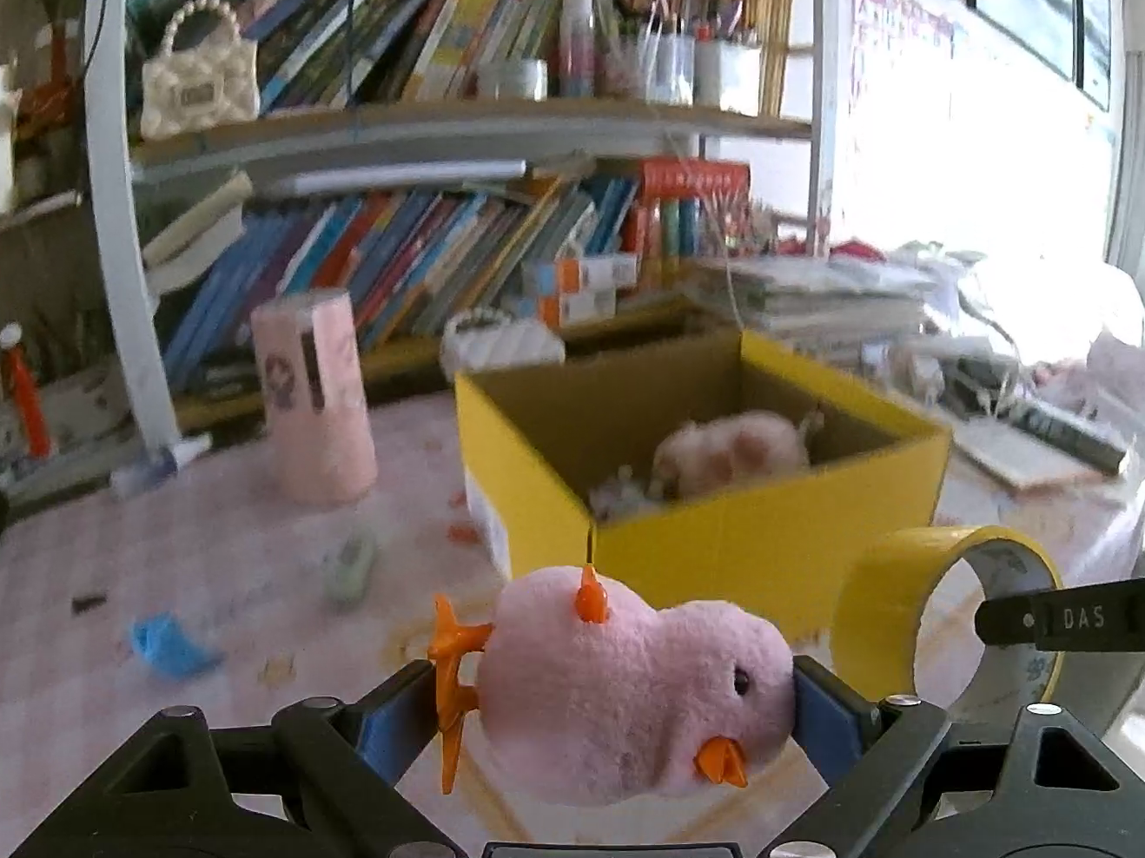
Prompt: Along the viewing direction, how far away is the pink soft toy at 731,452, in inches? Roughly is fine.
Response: 16 inches

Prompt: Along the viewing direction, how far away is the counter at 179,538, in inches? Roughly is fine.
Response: 18 inches

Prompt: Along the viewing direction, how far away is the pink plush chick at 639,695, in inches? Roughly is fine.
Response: 5 inches

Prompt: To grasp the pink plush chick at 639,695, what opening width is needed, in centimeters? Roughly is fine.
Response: 4 centimeters

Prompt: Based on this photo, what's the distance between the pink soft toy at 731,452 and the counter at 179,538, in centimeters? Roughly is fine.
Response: 44 centimeters

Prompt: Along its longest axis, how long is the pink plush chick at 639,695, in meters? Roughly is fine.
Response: 0.06 meters

